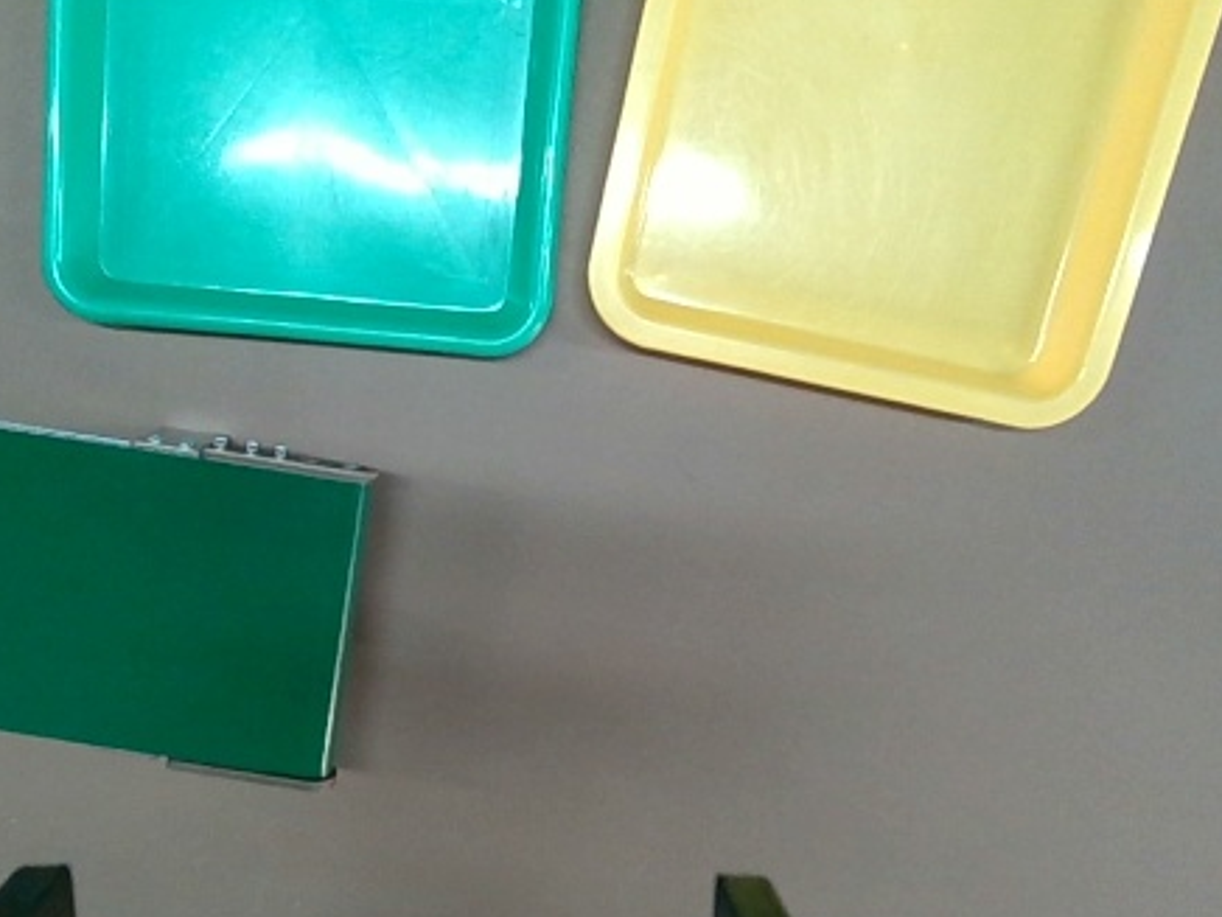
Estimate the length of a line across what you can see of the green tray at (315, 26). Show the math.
Physical size ≈ 25.3 cm
Edge pixels: (47, 78), (571, 93)
Size in the image = √((571 - 47)² + (93 - 78)²) = 524 px
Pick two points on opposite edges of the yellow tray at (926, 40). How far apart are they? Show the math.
Physical size ≈ 26.5 cm
Edge pixels: (645, 21), (1182, 136)
Size in the image = √((1182 - 645)² + (136 - 21)²) = 549 px
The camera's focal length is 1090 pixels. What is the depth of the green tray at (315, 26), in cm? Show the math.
Depth = focal length × physical size / size in the image = 1090 × 25.3 / 524 = 52.6 cm
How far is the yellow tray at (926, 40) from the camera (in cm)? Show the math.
Depth = focal length × physical size / size in the image = 1090 × 26.5 / 549 = 52.6 cm
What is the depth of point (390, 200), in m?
0.549
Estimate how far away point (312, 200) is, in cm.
55.0
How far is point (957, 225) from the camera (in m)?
0.546
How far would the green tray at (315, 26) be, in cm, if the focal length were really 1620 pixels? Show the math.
Depth = focal length × physical size / size in the image = 1620 × 25.3 / 524 = 78.2 cm
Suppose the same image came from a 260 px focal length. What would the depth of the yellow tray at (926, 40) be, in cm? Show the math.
Depth = focal length × physical size / size in the image = 260 × 26.5 / 549 = 12.6 cm
